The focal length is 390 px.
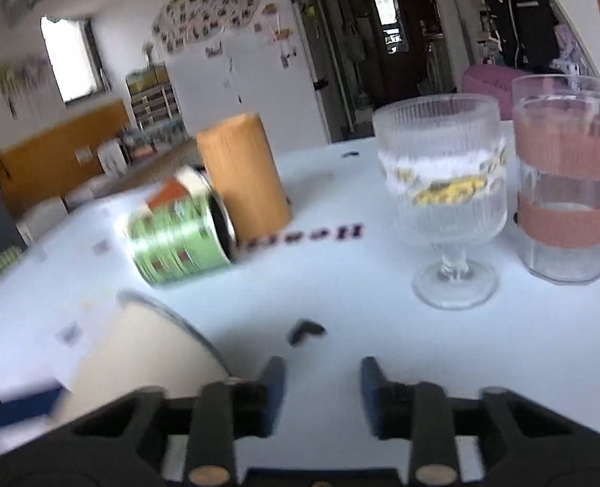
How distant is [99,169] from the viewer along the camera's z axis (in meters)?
2.689

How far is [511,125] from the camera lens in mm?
534

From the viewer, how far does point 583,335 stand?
17.2cm

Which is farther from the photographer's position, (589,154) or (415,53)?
(415,53)

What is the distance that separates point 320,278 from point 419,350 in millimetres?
112

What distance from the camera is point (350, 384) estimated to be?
199 mm

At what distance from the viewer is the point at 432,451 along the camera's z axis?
0.195 feet

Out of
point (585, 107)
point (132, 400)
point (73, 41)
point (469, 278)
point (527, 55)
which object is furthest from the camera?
point (73, 41)

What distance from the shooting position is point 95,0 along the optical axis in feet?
7.532

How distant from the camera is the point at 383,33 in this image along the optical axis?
3.931 metres

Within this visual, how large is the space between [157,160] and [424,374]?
2.660m

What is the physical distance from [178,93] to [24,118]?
1.283m

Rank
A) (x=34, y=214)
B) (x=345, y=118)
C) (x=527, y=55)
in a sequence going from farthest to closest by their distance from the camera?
(x=345, y=118) > (x=34, y=214) > (x=527, y=55)

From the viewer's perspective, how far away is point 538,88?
179mm

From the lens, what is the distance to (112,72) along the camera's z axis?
9.456 ft

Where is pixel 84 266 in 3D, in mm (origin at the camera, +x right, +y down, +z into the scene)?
(-303, 28, 483)

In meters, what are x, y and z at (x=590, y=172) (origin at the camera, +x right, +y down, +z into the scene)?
(0.160, -0.043, 0.168)

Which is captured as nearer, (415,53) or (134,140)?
(134,140)

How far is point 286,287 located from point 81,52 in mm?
3464

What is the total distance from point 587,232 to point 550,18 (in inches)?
34.43

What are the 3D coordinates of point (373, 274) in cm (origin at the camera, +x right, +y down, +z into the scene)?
(5.5, 2.3, 28.6)

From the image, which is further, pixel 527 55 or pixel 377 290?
pixel 527 55

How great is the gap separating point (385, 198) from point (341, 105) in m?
3.421
